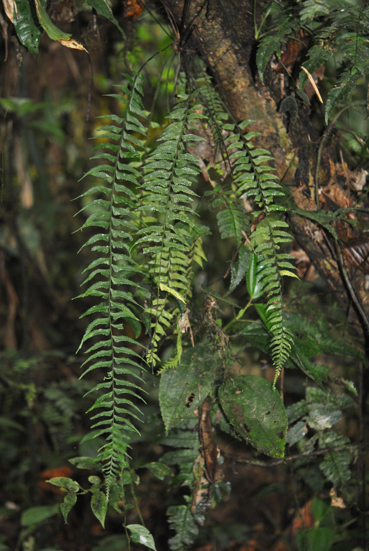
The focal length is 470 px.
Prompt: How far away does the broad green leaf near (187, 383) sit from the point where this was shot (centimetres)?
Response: 54.7

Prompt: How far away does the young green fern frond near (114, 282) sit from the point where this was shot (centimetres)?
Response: 46.6

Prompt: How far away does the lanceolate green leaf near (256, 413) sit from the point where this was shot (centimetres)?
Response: 53.2

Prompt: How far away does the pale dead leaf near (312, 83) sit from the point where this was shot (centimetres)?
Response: 50.2

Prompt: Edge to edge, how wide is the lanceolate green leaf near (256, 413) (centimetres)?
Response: 6.3

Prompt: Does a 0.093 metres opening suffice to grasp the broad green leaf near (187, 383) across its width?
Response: Yes.

